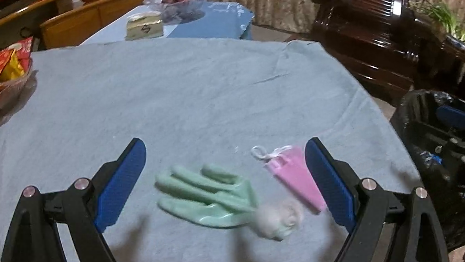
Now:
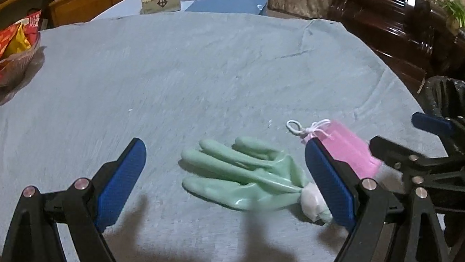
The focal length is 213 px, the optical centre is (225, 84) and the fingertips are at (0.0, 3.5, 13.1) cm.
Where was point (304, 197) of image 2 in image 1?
[258, 216]
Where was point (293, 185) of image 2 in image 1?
[250, 206]
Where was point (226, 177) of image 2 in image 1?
[193, 198]
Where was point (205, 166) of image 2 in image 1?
[175, 189]
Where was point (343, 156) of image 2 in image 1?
[300, 179]
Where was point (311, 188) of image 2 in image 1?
[266, 207]
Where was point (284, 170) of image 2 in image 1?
[242, 192]
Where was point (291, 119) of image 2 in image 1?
[257, 145]
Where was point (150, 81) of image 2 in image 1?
[133, 108]
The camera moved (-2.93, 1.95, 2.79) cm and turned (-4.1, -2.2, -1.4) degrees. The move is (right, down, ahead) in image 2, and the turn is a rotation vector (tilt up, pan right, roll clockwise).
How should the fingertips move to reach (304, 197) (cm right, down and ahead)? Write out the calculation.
In image 1: (258, 216)
Lens distortion: too large to triangulate
Depth by eye ≈ 14.8 cm
Right of the camera ≈ 6.4 cm
Down from the camera ≈ 9.2 cm
From the fingertips = (right, down, depth) - fingertips = (6.4, 9.2, 14.8) - (0.0, 3.5, 13.1) = (6.4, 5.7, 1.7) cm
Would closing now pinch that exact spot? no
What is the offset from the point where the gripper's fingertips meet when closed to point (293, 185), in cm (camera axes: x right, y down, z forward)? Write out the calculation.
In image 1: (250, 206)
Lens distortion: too large to triangulate
Depth by eye ≈ 16.4 cm
Right of the camera ≈ 5.9 cm
Down from the camera ≈ 8.8 cm
From the fingertips = (right, down, depth) - fingertips = (5.9, 8.8, 16.4) - (0.0, 3.5, 13.1) = (5.9, 5.3, 3.3) cm
Would closing now pinch that exact spot? no
